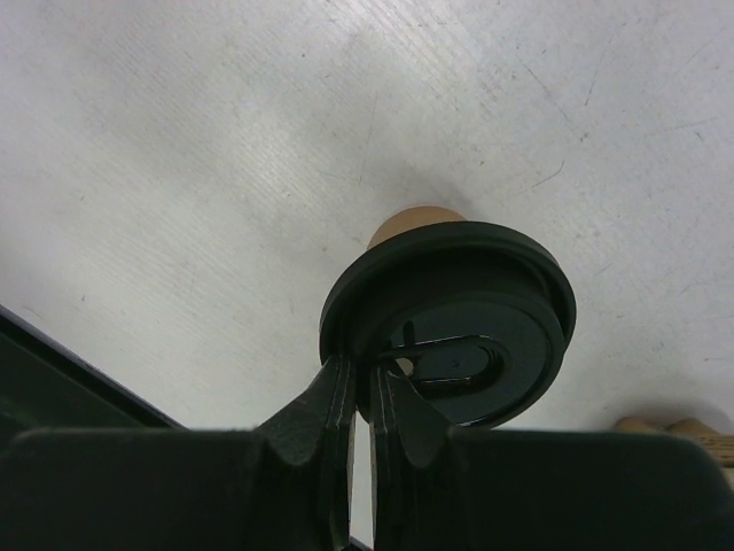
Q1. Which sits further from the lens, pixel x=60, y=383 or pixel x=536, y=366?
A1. Pixel x=60, y=383.

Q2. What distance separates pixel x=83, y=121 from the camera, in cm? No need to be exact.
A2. 23cm.

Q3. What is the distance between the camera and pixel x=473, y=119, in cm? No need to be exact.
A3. 23cm.

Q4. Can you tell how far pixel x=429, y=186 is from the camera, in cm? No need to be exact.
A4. 25cm.

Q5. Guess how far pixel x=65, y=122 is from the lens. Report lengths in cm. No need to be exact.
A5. 23cm.

